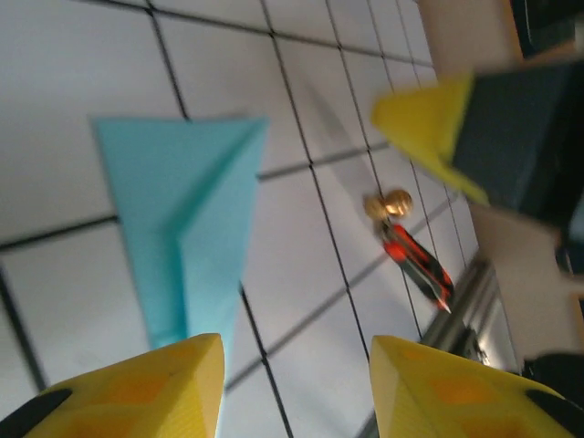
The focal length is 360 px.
> Camera distance of the paper plane at [182, 228] (millimeters)? Digits only.
183
> Camera distance of the point at [475, 228] (millimeters)? Digits only.
643
> Camera distance of the point at [196, 185] (millimeters)? Digits only.
193
> Camera distance of the point at [403, 206] (millimeters)? Digits only.
330
> Camera distance of the point at [18, 359] (millimeters)? Digits only.
125
> Camera distance of the point at [421, 170] (millimeters)? Digits only.
447
